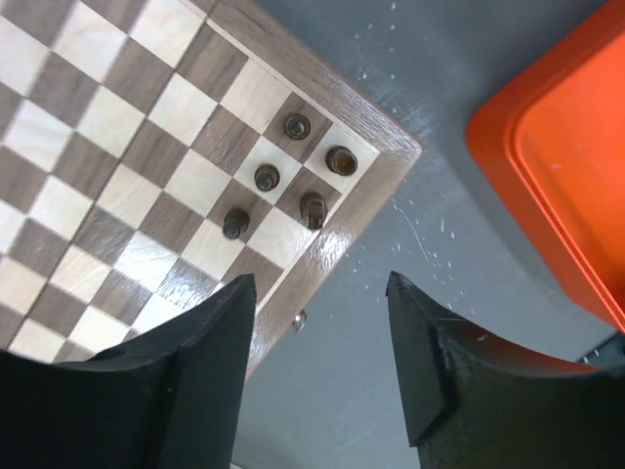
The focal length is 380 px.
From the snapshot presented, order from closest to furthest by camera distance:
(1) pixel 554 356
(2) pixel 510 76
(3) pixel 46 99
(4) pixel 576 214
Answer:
1. (3) pixel 46 99
2. (2) pixel 510 76
3. (4) pixel 576 214
4. (1) pixel 554 356

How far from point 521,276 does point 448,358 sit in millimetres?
244

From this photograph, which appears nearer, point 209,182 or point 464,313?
point 209,182

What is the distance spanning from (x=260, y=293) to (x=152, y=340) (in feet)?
0.547

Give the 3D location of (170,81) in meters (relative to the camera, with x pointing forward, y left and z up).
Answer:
(0.212, 0.082, 0.086)

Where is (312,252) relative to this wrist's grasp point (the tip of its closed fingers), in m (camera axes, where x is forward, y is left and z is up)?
(0.096, 0.004, 0.008)

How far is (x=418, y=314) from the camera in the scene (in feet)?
0.332

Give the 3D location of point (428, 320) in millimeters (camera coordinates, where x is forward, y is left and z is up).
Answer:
(96, -28, -22)

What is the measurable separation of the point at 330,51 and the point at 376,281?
0.520ft

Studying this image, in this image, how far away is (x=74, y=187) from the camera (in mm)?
224

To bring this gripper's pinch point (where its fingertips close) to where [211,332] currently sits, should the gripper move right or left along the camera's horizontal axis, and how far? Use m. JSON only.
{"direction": "left", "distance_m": 0.027}

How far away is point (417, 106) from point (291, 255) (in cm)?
12.7

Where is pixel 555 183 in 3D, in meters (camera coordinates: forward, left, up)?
(0.265, -0.167, 0.036)

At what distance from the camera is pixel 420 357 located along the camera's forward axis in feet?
0.319

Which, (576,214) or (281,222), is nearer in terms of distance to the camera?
(281,222)

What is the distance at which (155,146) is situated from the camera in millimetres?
221

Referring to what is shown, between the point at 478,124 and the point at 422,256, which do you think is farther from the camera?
the point at 422,256

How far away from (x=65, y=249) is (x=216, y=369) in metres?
0.190

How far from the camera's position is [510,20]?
9.34 inches

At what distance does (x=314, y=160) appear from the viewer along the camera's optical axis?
0.229 m

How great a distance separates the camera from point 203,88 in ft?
0.702

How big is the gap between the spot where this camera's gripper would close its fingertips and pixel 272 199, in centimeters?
9.8

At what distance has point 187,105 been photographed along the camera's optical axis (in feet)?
0.708

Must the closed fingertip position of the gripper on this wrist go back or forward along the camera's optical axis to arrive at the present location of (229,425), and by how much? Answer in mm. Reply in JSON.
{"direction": "back", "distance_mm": 40}

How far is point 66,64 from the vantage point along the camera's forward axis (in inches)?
8.14

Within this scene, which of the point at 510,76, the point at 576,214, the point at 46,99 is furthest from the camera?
the point at 576,214

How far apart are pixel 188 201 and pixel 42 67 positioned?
0.343 feet
